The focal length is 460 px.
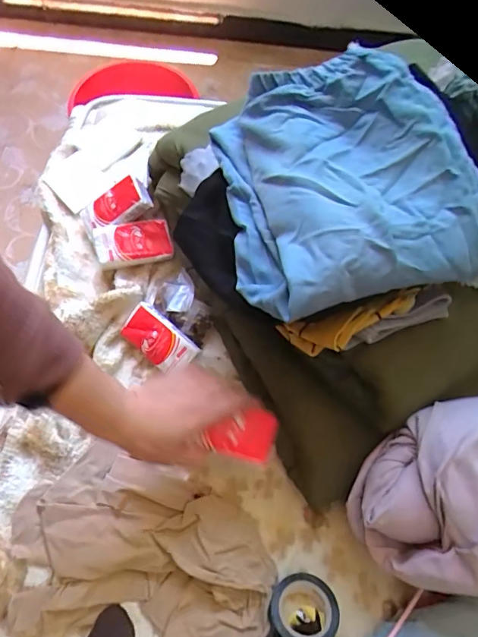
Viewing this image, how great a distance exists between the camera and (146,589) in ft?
1.62

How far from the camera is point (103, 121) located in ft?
2.48

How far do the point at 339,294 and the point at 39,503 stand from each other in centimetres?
40.5

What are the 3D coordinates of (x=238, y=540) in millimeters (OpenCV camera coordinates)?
(0, 240, 502)

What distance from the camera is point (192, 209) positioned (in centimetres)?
49.8

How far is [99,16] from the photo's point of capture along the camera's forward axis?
1.33 meters

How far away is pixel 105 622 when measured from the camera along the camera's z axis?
0.47 metres

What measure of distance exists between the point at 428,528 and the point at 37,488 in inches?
16.45

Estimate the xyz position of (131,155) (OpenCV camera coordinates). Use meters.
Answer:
(-0.162, -0.247, 0.694)

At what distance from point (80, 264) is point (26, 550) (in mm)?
356

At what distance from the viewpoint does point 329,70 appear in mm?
451

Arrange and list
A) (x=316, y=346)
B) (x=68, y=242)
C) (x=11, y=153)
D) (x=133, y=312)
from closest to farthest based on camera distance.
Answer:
(x=316, y=346) → (x=133, y=312) → (x=68, y=242) → (x=11, y=153)

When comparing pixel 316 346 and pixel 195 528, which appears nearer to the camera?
pixel 316 346

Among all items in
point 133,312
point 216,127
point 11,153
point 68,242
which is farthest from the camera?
point 11,153

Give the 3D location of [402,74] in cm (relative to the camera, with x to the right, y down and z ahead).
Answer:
(15.4, -23.0, 43.0)

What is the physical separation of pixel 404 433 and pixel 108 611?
13.90 inches

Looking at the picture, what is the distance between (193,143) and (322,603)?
20.76 inches

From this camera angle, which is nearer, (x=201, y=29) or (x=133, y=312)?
(x=133, y=312)

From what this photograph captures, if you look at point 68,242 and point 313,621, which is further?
point 68,242

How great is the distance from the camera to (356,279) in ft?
1.23

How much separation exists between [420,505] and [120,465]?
0.33m

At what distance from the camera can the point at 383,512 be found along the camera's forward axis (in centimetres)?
41.9

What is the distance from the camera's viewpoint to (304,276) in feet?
1.22
